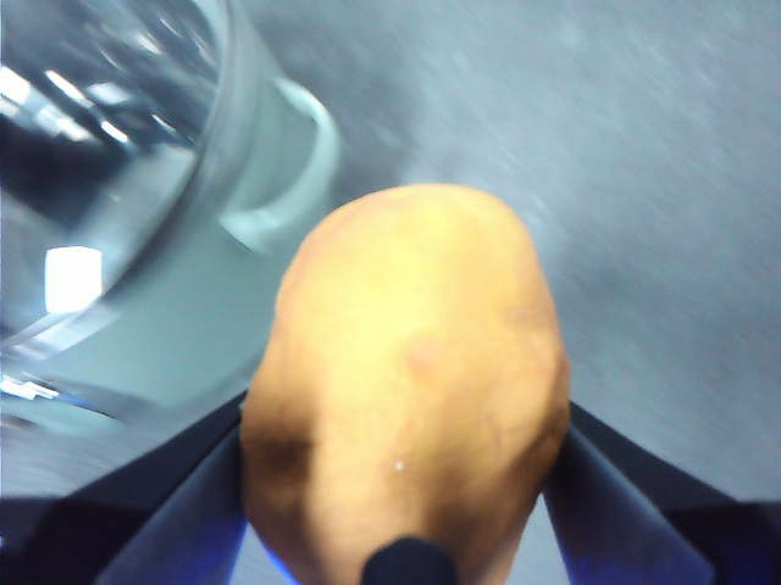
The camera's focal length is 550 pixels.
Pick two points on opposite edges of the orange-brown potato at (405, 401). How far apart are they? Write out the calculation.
True size ≈ 5.9 cm
Edge pixels: (405, 187), (405, 534)
Size in the image = 534 - 187 = 347 px
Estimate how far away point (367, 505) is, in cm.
7.7
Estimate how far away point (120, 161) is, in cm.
37.6
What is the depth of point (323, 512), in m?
0.080
